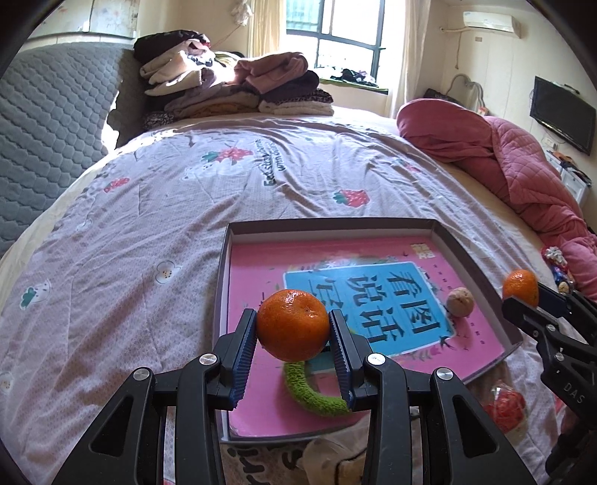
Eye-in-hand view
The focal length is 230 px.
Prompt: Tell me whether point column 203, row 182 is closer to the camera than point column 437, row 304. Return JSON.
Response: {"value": false}

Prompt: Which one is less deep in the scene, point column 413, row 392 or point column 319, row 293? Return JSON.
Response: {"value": "point column 413, row 392"}

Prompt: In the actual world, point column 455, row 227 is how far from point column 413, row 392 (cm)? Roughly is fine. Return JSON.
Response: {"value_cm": 39}

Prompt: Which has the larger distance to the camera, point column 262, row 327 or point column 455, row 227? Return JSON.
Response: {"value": "point column 455, row 227"}

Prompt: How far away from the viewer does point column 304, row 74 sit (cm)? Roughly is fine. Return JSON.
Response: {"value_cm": 86}

